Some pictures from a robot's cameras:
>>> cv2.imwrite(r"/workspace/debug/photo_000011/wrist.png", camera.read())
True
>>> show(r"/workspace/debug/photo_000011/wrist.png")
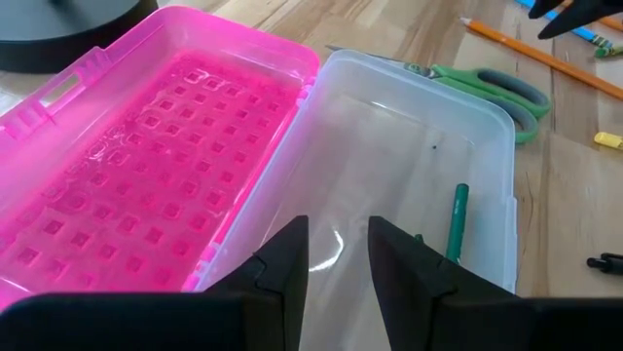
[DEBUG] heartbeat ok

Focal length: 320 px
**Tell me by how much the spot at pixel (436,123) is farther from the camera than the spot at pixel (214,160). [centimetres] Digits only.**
3.6

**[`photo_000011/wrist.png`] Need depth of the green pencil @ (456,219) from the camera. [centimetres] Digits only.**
20.2

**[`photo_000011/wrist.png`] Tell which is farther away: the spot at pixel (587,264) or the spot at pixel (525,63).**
spot at pixel (525,63)

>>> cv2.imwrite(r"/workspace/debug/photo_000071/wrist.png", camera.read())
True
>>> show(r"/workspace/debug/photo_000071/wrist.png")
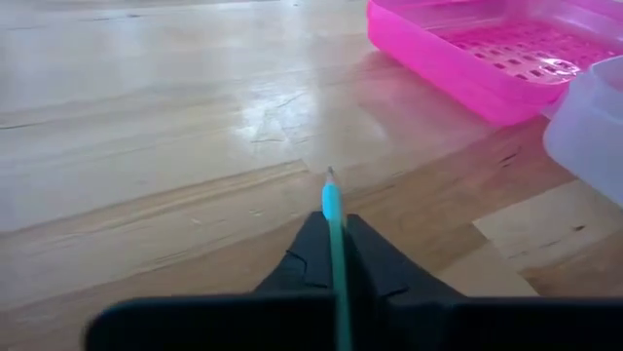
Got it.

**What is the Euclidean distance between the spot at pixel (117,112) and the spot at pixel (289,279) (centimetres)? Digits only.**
19.5

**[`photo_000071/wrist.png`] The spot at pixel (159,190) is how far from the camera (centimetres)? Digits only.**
16.3

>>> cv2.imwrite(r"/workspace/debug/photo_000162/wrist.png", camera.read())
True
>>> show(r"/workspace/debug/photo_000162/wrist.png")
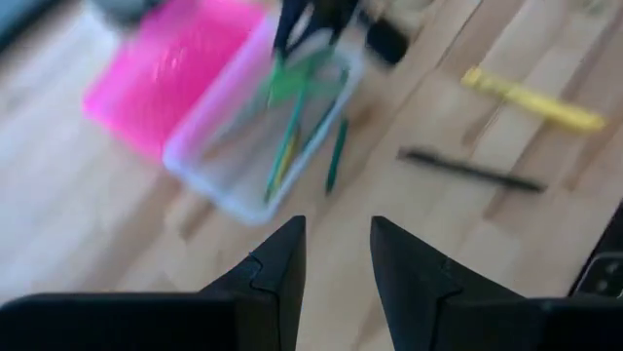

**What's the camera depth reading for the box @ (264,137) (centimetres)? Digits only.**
35.6

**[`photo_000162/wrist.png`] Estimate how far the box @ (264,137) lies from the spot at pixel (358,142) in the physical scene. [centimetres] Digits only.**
10.6

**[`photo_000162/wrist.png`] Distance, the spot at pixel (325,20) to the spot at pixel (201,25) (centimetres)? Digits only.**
20.2

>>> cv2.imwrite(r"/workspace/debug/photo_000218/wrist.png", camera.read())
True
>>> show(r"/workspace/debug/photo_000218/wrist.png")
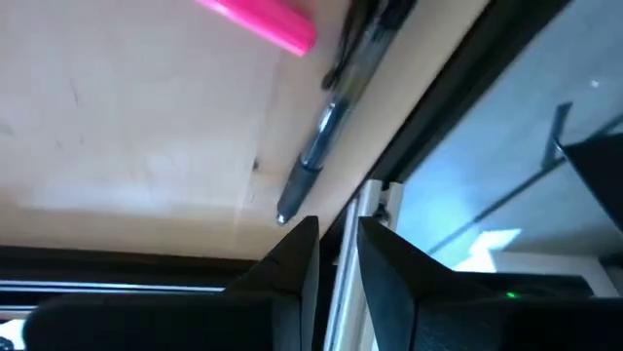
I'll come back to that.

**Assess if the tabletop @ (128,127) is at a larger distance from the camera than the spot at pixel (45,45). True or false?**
true

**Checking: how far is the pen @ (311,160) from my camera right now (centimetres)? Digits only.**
12.7

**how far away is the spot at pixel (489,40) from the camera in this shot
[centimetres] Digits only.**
9.1

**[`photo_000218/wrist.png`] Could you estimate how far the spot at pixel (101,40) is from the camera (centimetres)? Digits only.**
8.2

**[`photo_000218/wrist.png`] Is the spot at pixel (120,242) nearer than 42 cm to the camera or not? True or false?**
true

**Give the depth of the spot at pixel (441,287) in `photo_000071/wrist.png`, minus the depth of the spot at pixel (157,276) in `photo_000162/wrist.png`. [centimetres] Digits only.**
-25.7

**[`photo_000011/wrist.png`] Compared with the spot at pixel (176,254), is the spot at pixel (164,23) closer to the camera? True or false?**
false

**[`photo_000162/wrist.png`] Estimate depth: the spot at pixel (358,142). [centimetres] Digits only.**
34.3

